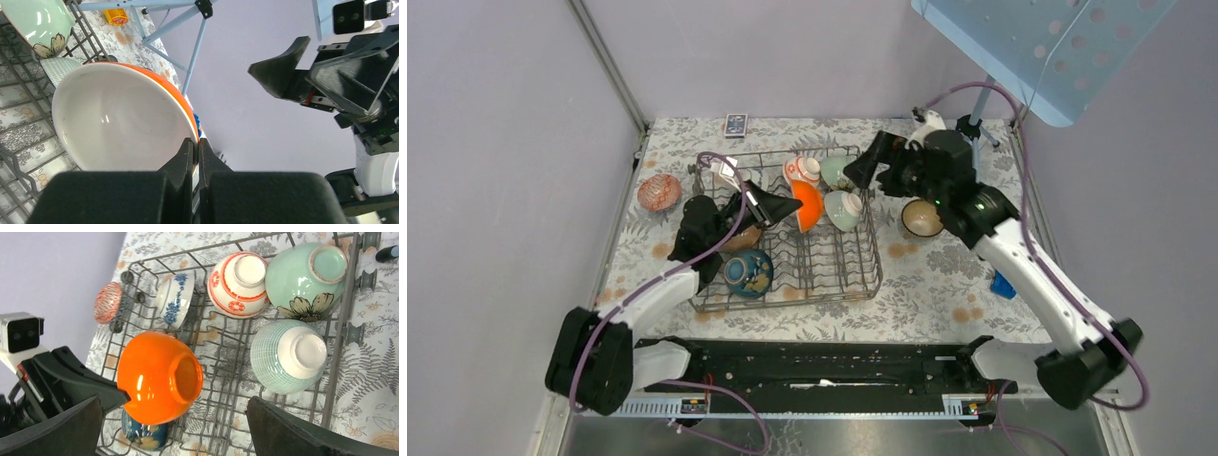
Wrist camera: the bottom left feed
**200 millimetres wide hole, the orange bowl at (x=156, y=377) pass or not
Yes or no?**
yes

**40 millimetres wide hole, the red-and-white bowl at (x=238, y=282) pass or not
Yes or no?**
no

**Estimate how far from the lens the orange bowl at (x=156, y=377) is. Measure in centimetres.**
Around 26.6 centimetres.

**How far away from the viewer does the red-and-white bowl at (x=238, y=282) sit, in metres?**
0.389 metres.

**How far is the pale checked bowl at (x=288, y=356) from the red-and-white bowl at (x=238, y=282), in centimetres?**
Close to 14.0 centimetres.

